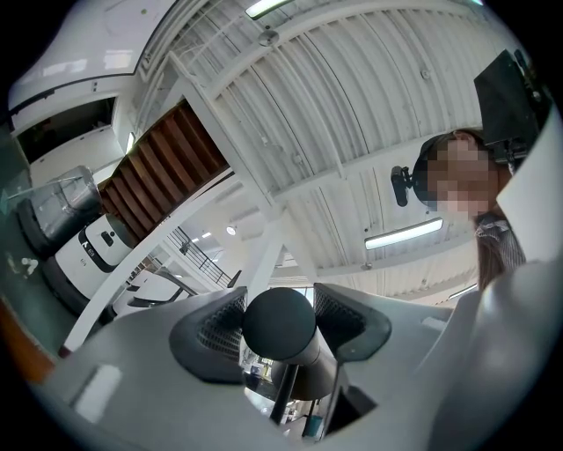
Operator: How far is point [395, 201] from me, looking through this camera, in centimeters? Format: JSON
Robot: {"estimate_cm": 146}
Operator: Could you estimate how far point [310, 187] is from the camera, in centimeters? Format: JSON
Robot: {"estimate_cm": 155}
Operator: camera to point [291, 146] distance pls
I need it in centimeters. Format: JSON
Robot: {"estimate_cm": 148}
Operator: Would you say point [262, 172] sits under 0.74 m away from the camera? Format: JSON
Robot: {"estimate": false}
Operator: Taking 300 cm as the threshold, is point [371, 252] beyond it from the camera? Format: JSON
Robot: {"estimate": false}
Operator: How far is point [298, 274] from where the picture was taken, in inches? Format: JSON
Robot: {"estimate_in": 250}
